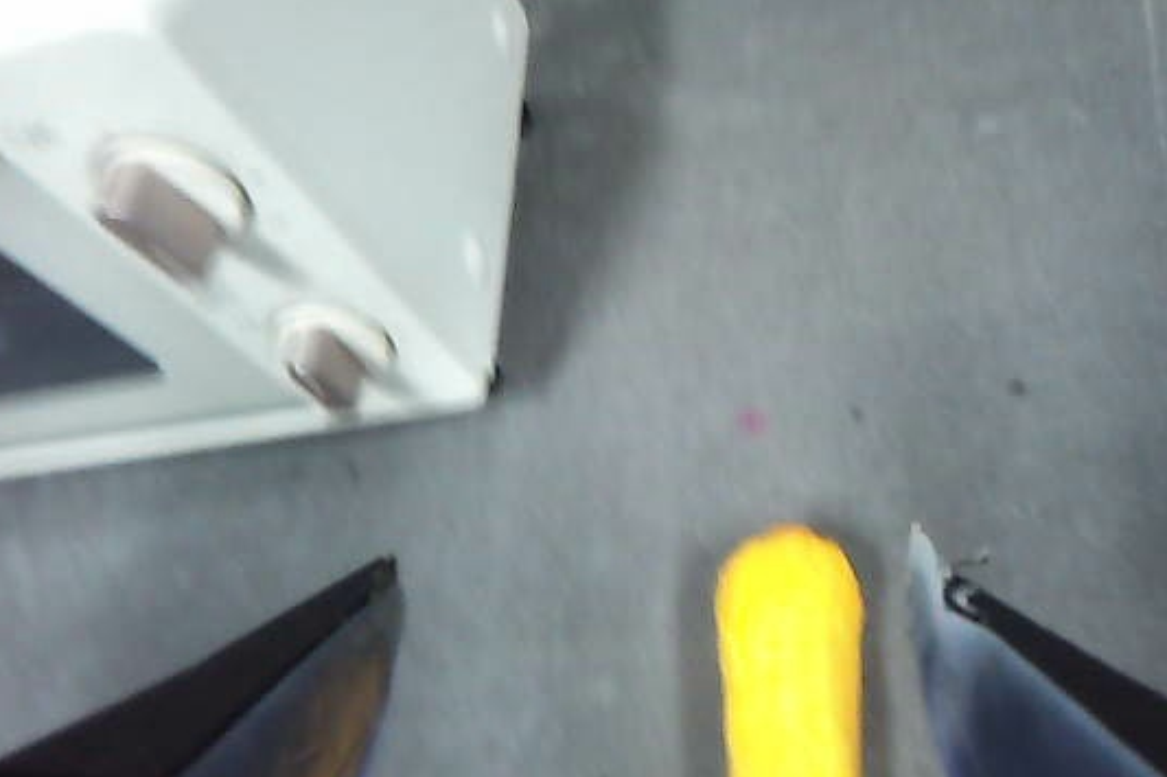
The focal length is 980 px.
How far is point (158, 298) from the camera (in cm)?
30.0
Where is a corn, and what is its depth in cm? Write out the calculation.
Pixel: (793, 712)
Endpoints: (723, 724), (863, 721)
Span in the image = √((863 - 723)² + (724 - 721)²) = 140 px
True span ≈ 4.0 cm
Distance = focal length × true span / span in the image = 980 × 4.0 / 140 = 28.0 cm
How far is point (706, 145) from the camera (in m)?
0.43
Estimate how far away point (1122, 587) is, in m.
0.29
